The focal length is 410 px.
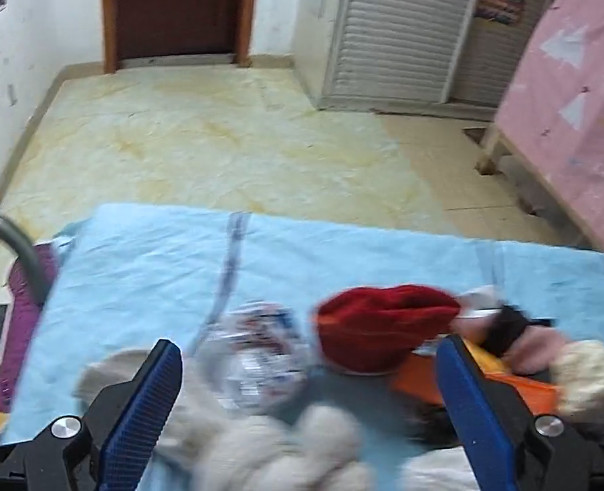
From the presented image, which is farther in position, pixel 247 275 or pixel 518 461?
pixel 247 275

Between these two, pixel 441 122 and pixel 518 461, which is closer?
pixel 518 461

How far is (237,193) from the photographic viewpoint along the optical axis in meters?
1.500

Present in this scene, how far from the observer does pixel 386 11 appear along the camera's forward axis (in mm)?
1726

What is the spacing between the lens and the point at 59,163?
149.1 centimetres

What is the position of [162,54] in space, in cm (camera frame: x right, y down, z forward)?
(-85.8, -116.8, 223.3)

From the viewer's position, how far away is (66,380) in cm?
19.7

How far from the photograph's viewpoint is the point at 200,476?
14.0 centimetres

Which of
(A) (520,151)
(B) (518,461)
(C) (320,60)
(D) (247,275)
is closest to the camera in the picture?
(B) (518,461)

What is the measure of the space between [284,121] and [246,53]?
0.742 m

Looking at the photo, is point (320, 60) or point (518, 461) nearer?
point (518, 461)

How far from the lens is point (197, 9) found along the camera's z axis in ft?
6.872

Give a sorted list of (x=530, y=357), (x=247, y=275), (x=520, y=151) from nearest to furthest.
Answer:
(x=530, y=357), (x=247, y=275), (x=520, y=151)

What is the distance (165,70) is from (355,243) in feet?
7.627

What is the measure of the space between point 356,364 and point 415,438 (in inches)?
2.20

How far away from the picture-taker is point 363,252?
0.996ft

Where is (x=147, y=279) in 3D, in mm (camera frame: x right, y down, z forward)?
(-101, 22, 256)

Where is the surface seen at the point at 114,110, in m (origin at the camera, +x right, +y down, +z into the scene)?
(-0.940, -0.670, 1.831)

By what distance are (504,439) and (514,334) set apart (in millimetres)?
183

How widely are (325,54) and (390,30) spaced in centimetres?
35.0

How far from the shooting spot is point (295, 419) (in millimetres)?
208

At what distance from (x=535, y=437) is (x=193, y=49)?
262.8 centimetres

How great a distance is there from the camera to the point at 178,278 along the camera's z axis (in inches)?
10.26
